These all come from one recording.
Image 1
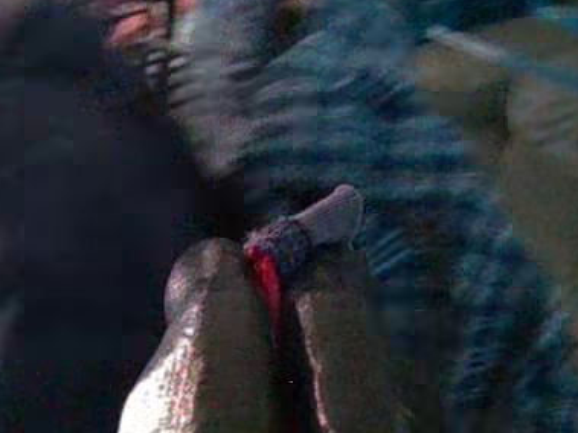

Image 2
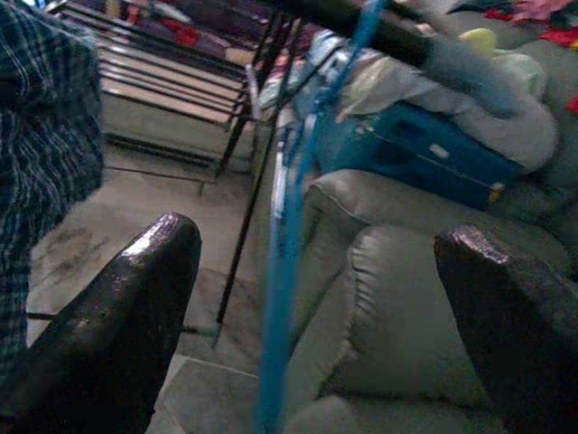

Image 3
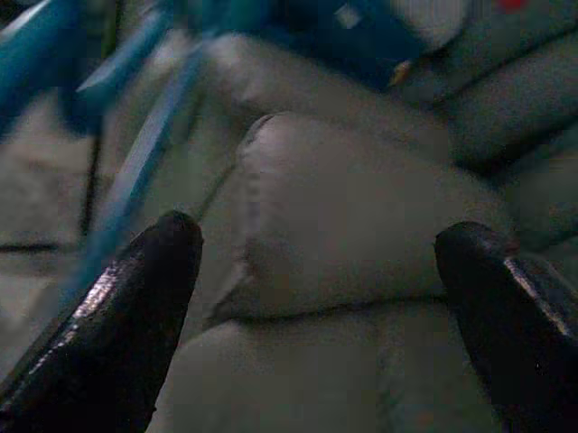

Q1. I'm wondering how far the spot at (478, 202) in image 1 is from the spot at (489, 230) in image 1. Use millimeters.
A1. They're about 11 mm apart.

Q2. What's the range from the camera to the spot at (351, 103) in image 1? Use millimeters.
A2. Maybe 201 mm.

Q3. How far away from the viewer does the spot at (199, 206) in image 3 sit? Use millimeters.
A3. About 587 mm.

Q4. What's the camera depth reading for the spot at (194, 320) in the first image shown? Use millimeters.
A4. Somewhere near 68 mm.

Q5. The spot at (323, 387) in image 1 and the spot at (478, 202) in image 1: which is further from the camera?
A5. Probably the spot at (478, 202) in image 1.

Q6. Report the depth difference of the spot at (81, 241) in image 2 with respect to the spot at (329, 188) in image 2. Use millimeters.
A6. Around 303 mm deeper.

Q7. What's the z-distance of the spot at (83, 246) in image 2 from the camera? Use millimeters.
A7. About 961 mm from the camera.

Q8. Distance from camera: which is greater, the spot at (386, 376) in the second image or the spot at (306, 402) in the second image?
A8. The farther one is the spot at (306, 402) in the second image.

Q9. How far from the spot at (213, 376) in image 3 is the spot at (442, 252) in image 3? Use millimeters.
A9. approx 352 mm

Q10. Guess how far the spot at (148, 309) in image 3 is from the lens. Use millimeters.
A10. Around 67 mm.

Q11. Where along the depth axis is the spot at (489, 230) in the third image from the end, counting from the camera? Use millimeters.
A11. Estimated at 217 mm.

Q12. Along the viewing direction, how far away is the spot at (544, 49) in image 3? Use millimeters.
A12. Looks like 816 mm.

